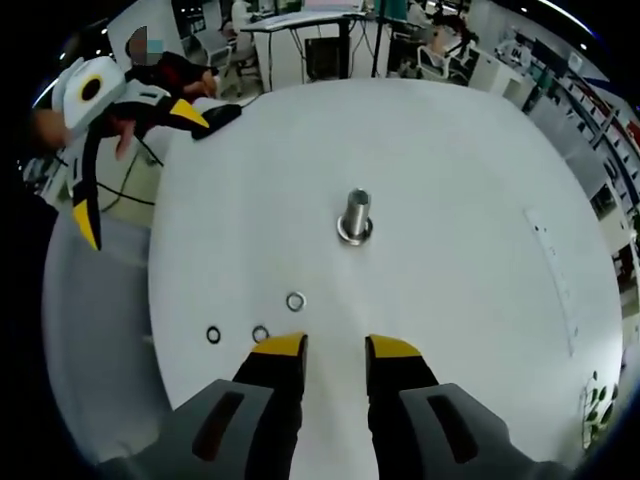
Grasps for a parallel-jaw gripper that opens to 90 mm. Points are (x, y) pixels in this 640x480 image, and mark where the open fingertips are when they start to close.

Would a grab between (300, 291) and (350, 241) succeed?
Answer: No

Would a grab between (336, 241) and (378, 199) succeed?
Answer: Yes

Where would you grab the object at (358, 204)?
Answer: [[334, 213], [377, 222]]

